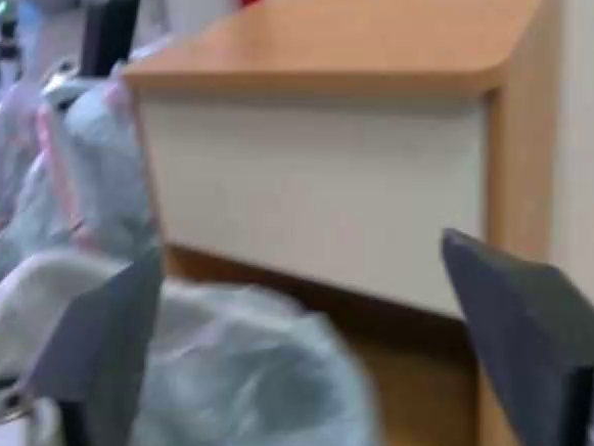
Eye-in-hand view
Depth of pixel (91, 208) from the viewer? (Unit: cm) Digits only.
81.2
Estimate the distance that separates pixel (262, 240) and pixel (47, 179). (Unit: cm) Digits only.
54.1
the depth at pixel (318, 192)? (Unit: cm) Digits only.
47.9
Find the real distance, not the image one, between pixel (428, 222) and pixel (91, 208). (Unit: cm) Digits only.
59.5
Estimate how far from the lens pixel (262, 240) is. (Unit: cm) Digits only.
54.2
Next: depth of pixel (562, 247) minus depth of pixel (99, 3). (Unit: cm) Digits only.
-68.2
